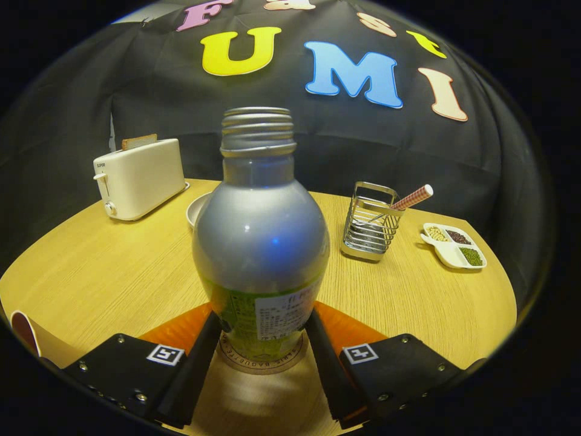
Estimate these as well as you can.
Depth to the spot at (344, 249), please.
29.4 cm
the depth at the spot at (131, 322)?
14.9 cm
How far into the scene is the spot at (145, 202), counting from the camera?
36.8 cm
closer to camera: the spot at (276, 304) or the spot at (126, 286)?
the spot at (276, 304)
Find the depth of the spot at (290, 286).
7.5 cm
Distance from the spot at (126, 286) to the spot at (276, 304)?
26.8 cm
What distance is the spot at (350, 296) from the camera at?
22.8 cm
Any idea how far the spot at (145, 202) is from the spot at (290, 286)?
45.0 cm
